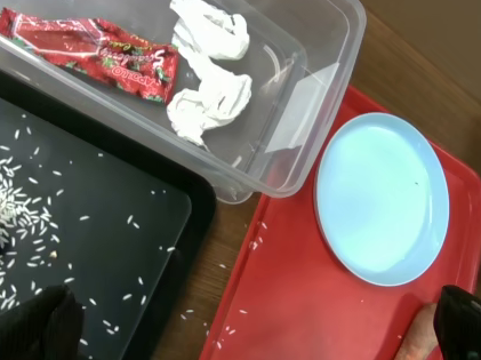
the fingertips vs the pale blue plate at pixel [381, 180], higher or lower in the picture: lower
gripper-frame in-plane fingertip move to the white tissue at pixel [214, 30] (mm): 38 left and 43 up
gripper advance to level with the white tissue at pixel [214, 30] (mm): 273
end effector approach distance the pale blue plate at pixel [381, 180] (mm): 302
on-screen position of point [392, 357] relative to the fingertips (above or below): below
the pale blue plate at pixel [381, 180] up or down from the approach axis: down
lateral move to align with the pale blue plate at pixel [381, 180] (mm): 138 right
